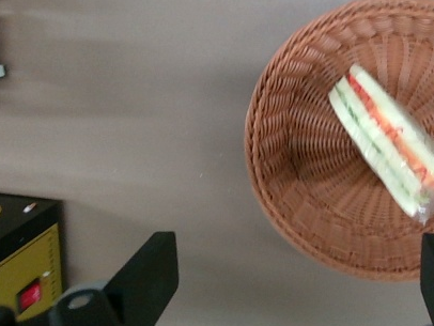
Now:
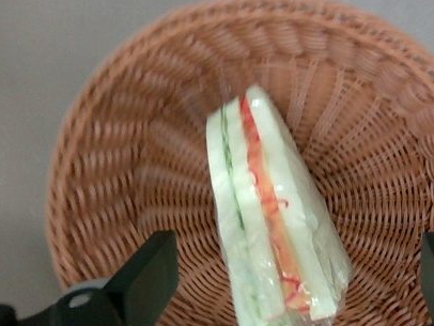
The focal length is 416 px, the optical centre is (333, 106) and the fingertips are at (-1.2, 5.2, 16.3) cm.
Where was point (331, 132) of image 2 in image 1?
[411, 79]
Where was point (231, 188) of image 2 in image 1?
[362, 131]
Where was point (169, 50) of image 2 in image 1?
[294, 60]
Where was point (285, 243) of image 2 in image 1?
[409, 151]
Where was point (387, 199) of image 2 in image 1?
out of view
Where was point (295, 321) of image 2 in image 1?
[430, 190]
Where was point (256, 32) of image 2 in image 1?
[344, 30]
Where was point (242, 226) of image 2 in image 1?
[379, 150]
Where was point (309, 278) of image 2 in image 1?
[430, 165]
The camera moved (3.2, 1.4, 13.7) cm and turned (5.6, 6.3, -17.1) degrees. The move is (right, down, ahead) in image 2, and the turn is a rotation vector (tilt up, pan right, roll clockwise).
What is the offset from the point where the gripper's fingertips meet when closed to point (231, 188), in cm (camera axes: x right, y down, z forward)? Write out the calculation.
Match in image 1: (362, 131)
Lens distortion: small
Corrected for the turn = (362, 131) rotated by (-5.6, -6.3, 17.1) degrees = (302, 172)
Disparity in x = 302 - 231 = 71 px
Pixels from centre = 302 - 333 = -31 px
Depth = (focal length × move right - pixels from centre × move ahead) / disparity = (416 × 3.2 - (-31) × 13.7) / 71 = (1331.2 - (-424.7)) / 71 = 1755.9 / 71 = 24.7 cm
Right of the camera = (x - centre x) × depth / focal length = (231 - 333) × 24.7 / 416 = -6.1 cm
Down from the camera = (y - centre y) × depth / focal length = (188 - 106) × 24.7 / 416 = 4.9 cm
From the fingertips = (right, down, depth) - fingertips = (-6.1, 4.9, 24.7) - (-1.2, 5.2, 16.3) = (-4.9, -0.3, 8.4) cm
Between the fingers? no
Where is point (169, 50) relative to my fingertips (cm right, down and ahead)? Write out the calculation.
Match in image 1: (294, 60)
Lens distortion: small
Corrected for the turn = (294, 60) rotated by (-5.6, -6.3, 17.1) degrees = (258, 84)
Disparity in x = 258 - 169 = 89 px
Pixels from centre = 258 - 333 = -75 px
Depth = (focal length × move right - pixels from centre × move ahead) / disparity = (416 × 3.2 - (-75) × 13.7) / 89 = (1331.2 - (-1027.5)) / 89 = 2358.7 / 89 = 26.5 cm
Right of the camera = (x - centre x) × depth / focal length = (169 - 333) × 26.5 / 416 = -10.4 cm
Down from the camera = (y - centre y) × depth / focal length = (50 - 106) × 26.5 / 416 = -3.6 cm
From the fingertips = (right, down, depth) - fingertips = (-10.4, -3.6, 26.5) - (-1.2, 5.2, 16.3) = (-9.2, -8.8, 10.2) cm
Between the fingers? no
